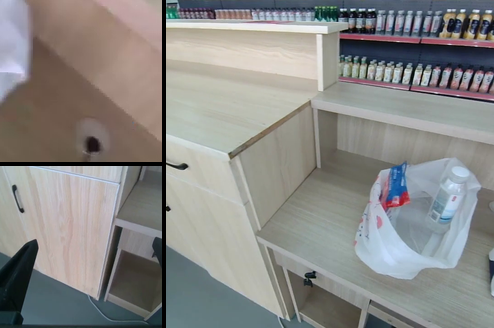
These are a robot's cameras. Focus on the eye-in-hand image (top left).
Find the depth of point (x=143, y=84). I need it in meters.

Point (x=143, y=84) sits about 0.463 m away.

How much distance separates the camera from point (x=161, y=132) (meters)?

It's roughly 0.498 m from the lens.

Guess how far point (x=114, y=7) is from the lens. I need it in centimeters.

Close to 24.1 cm.

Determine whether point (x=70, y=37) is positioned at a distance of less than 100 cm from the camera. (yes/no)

Yes

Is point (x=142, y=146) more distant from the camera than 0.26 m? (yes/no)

Yes

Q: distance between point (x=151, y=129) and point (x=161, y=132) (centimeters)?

I'd say 1.6 cm.

